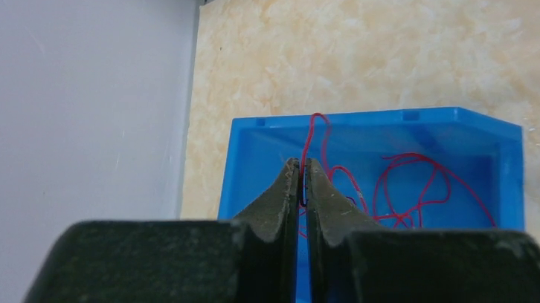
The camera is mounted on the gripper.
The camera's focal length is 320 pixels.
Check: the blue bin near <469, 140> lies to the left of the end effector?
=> No.
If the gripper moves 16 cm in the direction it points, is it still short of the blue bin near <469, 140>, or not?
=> No.
